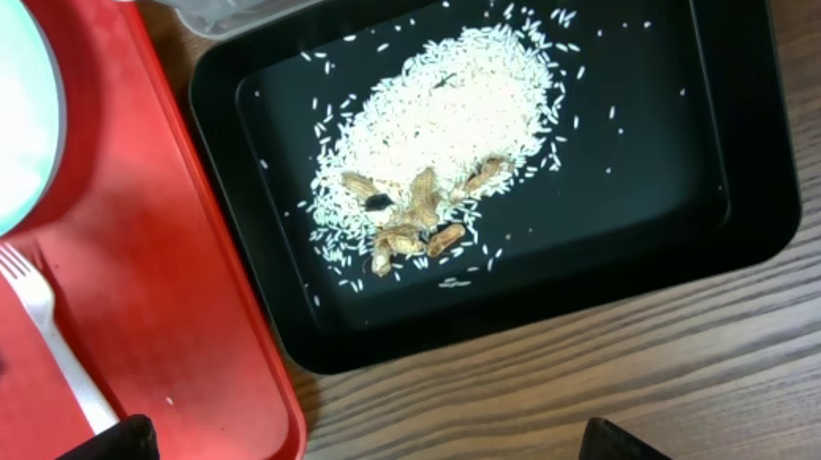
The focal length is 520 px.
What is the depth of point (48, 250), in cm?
33.4
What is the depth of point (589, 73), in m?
0.27
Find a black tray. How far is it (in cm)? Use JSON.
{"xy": [605, 236], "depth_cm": 29.1}
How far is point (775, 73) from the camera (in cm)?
23.0
